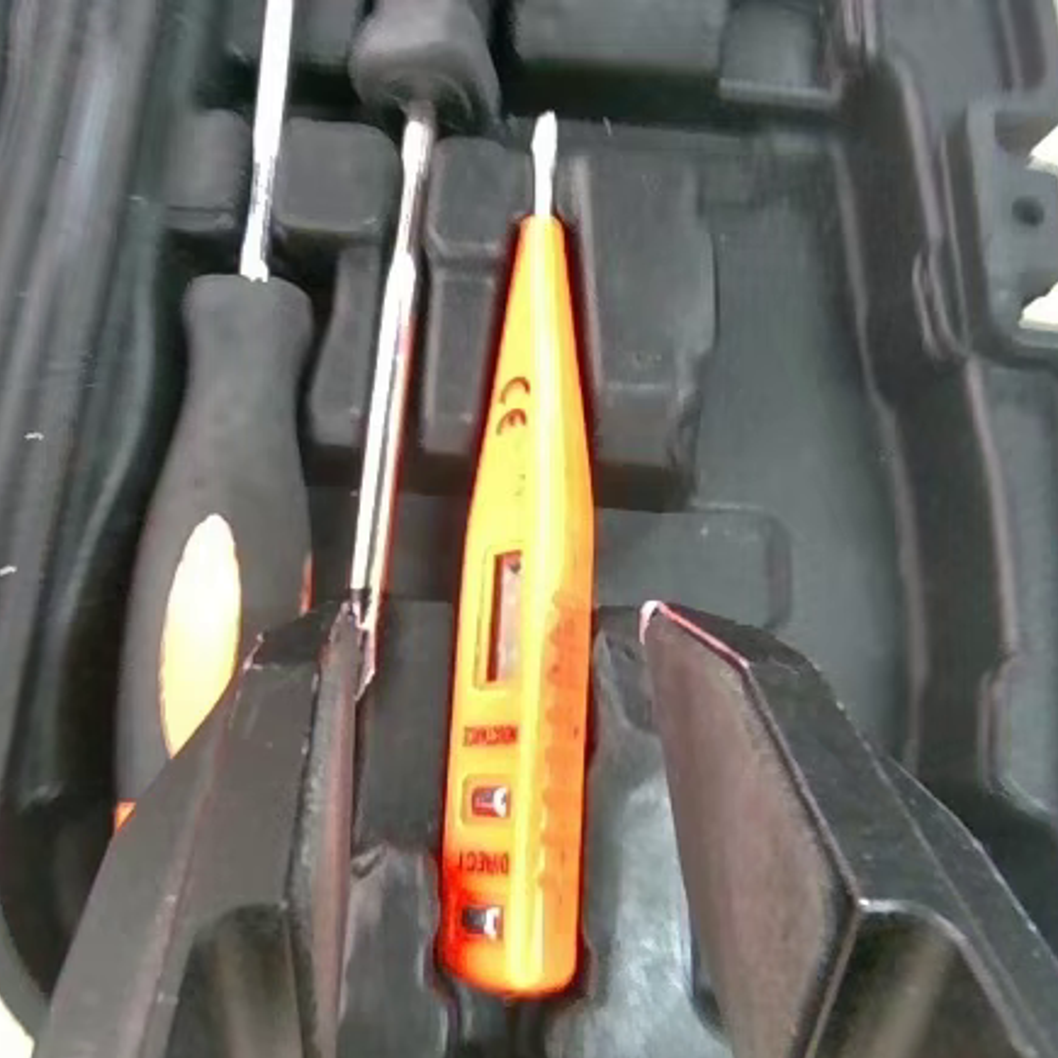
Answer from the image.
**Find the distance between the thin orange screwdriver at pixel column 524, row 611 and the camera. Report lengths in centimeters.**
It's about 12.1 centimeters away.

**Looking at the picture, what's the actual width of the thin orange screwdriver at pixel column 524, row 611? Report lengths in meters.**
That'd be about 0.017 meters.

